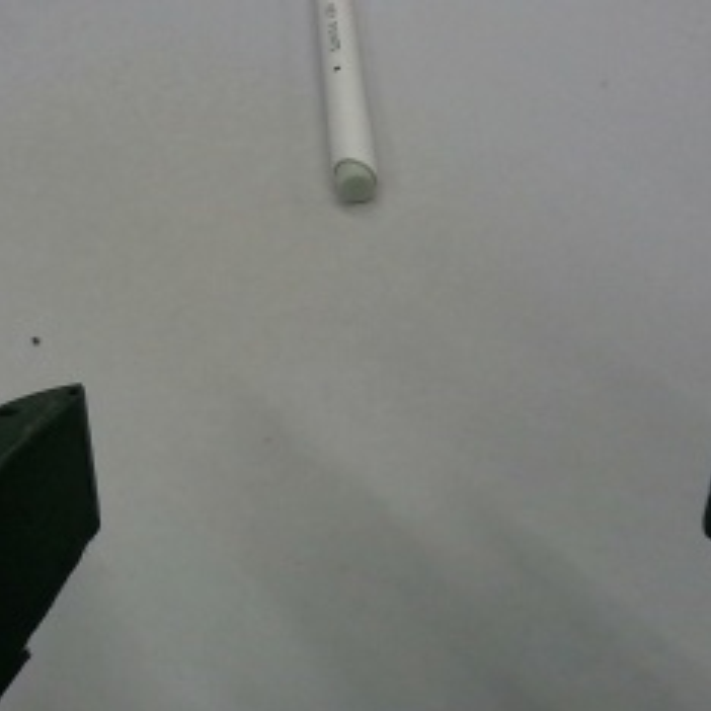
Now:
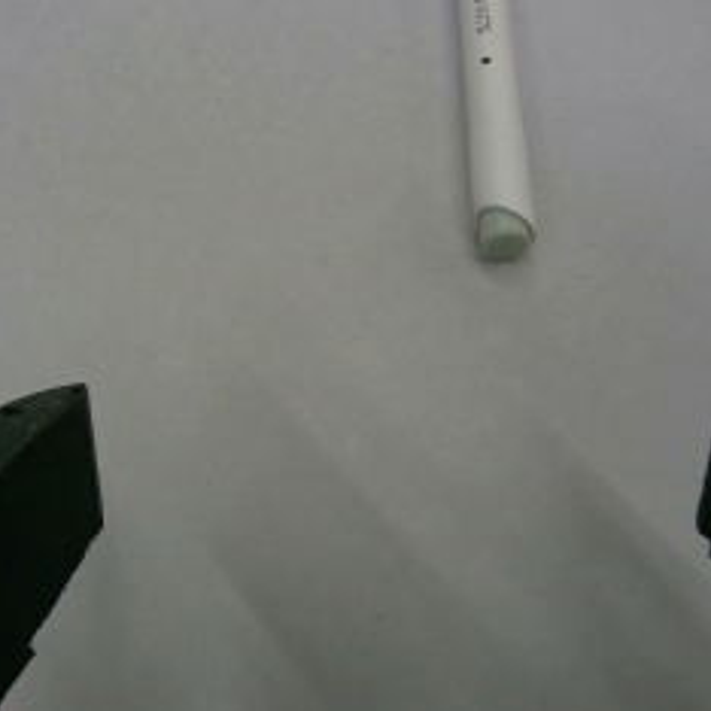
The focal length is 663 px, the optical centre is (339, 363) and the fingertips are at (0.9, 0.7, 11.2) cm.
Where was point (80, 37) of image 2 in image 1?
[24, 76]
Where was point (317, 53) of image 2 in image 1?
[212, 77]
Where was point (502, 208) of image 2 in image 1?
[352, 159]
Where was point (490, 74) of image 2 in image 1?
[341, 76]
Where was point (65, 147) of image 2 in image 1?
[15, 152]
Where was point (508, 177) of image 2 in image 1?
[355, 140]
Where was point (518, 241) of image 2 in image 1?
[364, 183]
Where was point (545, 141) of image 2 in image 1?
[387, 124]
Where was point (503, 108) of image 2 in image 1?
[351, 96]
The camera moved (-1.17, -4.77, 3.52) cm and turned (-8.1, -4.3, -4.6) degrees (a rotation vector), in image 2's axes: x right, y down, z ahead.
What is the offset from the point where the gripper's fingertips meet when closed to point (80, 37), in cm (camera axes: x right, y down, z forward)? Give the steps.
In image 1: (24, 76)
Lens distortion: small
Corrected for the turn = (24, 76) rotated by (8.1, 4.3, 4.6) degrees = (90, -56)
Disparity in y = -56 - 37 = -93 px
Pixels from centre = -56 - 363 = -419 px
Depth = (focal length * move down - pixels from centre * move ahead) / disparity = (663 * (-4.77) - (-419) * 3.52) / (-93) = (-3162.51 - (-1474.88)) / (-93) = -1687.63 / (-93) = 18.1 cm
Right of the camera = (x - centre x) * depth / focal length = (80 - 339) * 18.1 / 663 = -7.1 cm
Down from the camera = (y - centre y) * depth / focal length = (37 - 363) * 18.1 / 663 = -8.9 cm
Offset = (right, down, depth) - fingertips = (-7.1, -8.9, 18.1) - (0.9, 0.7, 11.2) = (-8.0, -9.6, 6.9) cm
Between the fingers? no
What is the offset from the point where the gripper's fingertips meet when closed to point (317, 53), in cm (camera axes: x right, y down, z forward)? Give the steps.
In image 1: (212, 77)
Lens distortion: small
Corrected for the turn = (212, 77) rotated by (8.1, 4.3, 4.6) degrees = (284, -46)
Disparity in y = -46 - 53 = -99 px
Pixels from centre = -46 - 363 = -409 px
Depth = (focal length * move down - pixels from centre * move ahead) / disparity = (663 * (-4.77) - (-409) * 3.52) / (-99) = (-3162.51 - (-1439.68)) / (-99) = -1722.83 / (-99) = 17.4 cm
Right of the camera = (x - centre x) * depth / focal length = (317 - 339) * 17.4 / 663 = -0.6 cm
Down from the camera = (y - centre y) * depth / focal length = (53 - 363) * 17.4 / 663 = -8.1 cm
Offset = (right, down, depth) - fingertips = (-0.6, -8.1, 17.4) - (0.9, 0.7, 11.2) = (-1.5, -8.8, 6.2) cm
Between the fingers? no
